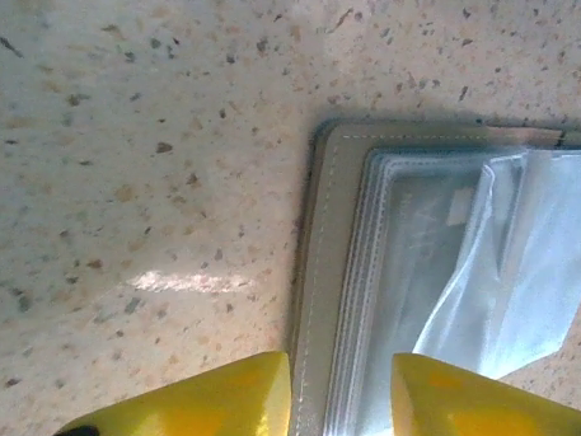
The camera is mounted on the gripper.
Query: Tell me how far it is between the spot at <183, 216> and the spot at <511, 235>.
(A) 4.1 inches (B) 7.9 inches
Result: (A)
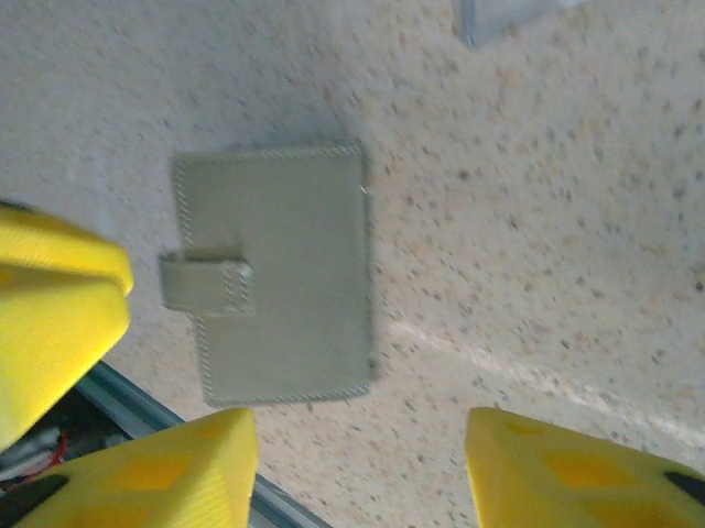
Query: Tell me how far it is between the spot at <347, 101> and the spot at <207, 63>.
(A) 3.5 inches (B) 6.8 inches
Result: (A)
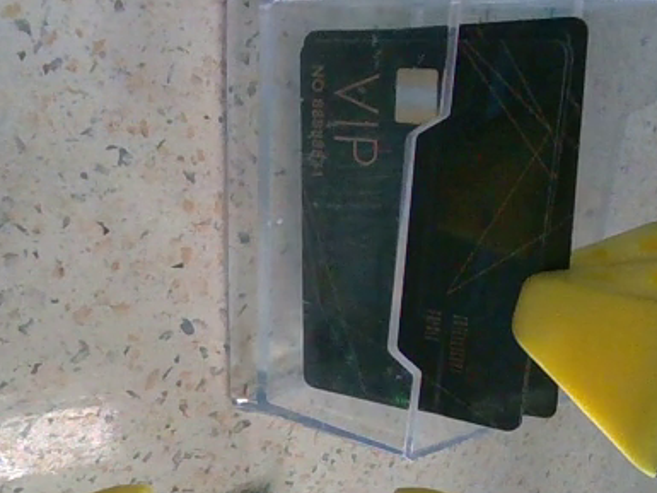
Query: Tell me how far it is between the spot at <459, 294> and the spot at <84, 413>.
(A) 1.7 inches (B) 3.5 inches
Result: (B)
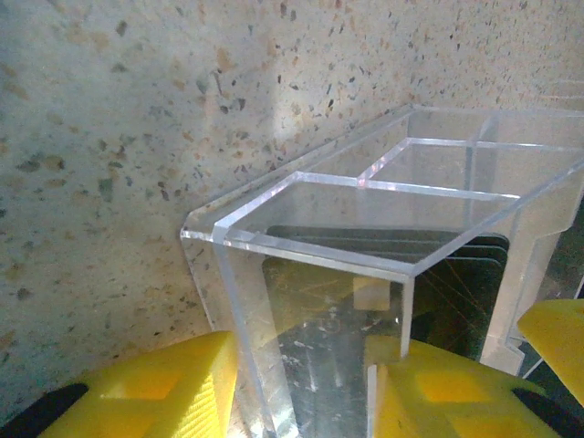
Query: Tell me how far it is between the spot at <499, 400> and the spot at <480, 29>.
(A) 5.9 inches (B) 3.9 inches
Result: (A)
